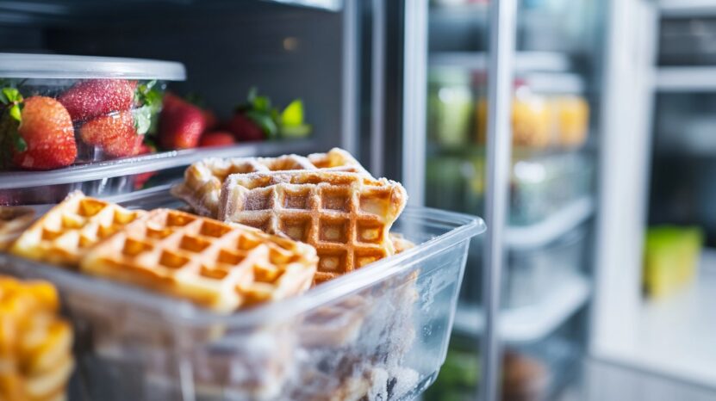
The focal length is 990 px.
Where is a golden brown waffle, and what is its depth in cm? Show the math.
Location: (204, 261)
Endpoints: (92, 249), (314, 271)
Size in the image = sqrt((314 - 92)^2 + (271 - 249)^2) = 223 px
Physical size ≈ 11.0 cm
Depth = focal length * physical size / size in the image = 990 * 11.0 / 223 = 48.8 cm
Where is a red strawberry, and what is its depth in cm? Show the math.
Location: (98, 97)
Endpoints: (60, 102), (133, 91)
Size in the image = sqrt((133 - 60)^2 + (102 - 91)^2) = 74 px
Physical size ≈ 4.4 cm
Depth = focal length * physical size / size in the image = 990 * 4.4 / 74 = 58.9 cm
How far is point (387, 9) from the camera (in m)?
0.776
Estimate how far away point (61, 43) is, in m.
0.818
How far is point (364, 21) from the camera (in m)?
0.757
